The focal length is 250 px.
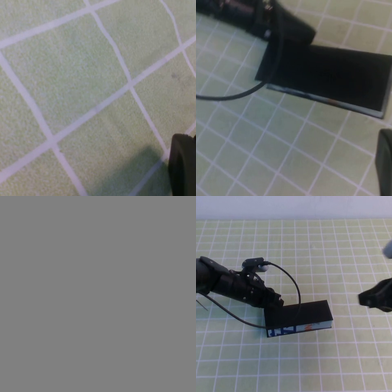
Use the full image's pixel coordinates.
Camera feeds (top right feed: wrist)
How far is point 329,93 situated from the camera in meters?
0.30

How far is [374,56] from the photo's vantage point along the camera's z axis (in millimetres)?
299

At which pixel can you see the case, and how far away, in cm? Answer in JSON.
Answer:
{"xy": [332, 79], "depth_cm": 30.8}

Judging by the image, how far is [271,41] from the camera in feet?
1.16

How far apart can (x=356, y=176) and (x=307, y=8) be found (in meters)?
0.26

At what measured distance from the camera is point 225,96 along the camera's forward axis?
0.40 meters

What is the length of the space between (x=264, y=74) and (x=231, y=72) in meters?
0.09

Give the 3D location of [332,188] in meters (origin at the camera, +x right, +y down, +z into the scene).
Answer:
(0.046, 0.110, 0.297)

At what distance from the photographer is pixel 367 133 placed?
1.011 feet

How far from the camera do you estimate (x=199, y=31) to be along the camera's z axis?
48.3 cm

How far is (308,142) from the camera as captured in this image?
0.32 meters

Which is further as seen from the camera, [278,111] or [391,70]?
[278,111]

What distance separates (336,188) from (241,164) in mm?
137

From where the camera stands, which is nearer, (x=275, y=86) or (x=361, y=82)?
(x=361, y=82)

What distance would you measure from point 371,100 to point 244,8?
0.601ft

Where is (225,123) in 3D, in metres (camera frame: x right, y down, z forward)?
(-0.105, 0.040, 0.384)

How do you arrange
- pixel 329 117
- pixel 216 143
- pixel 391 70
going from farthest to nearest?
1. pixel 216 143
2. pixel 329 117
3. pixel 391 70

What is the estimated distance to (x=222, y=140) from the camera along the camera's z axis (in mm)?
376
